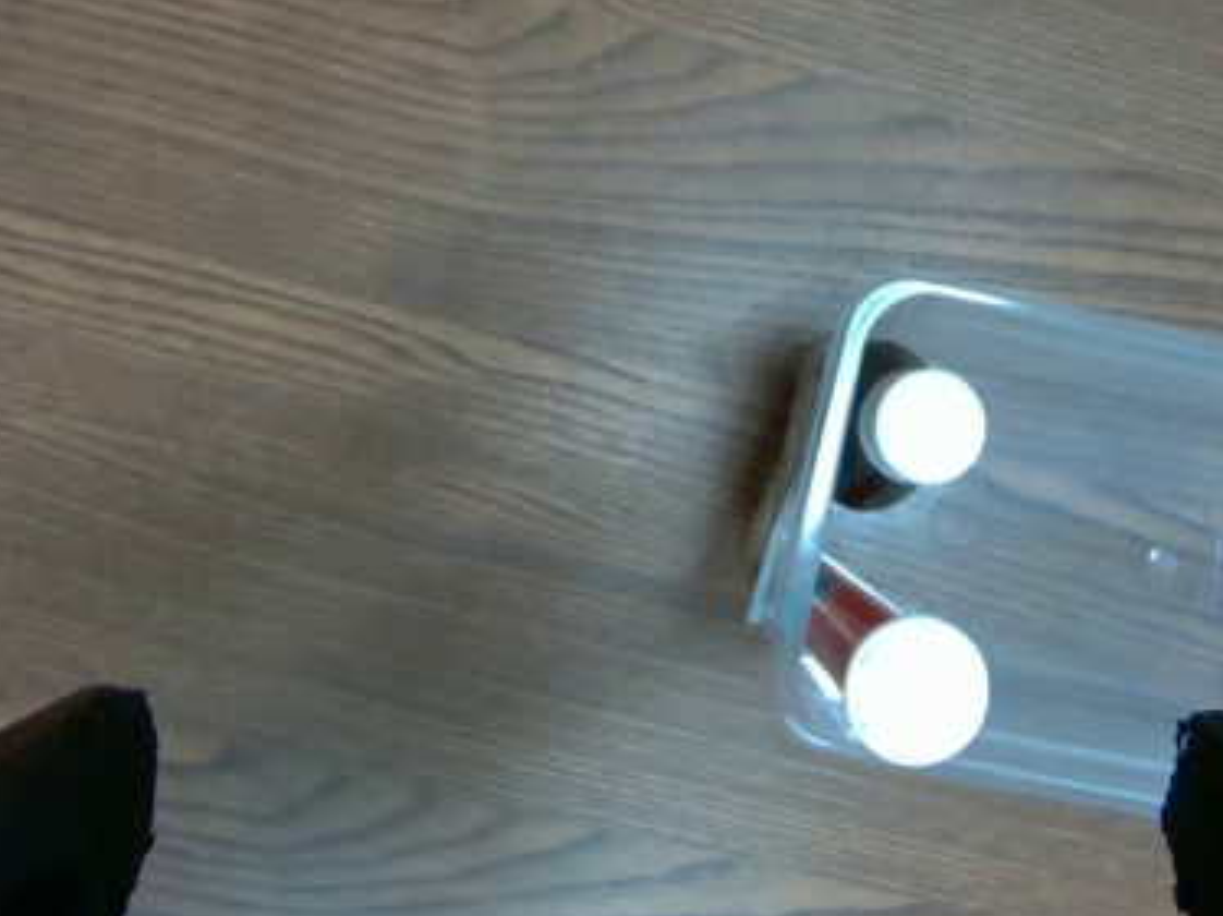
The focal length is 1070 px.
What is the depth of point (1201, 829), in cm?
9.0
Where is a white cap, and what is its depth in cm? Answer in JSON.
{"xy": [920, 669], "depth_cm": 24.5}
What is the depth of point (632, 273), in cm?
38.5
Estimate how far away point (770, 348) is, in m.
0.39
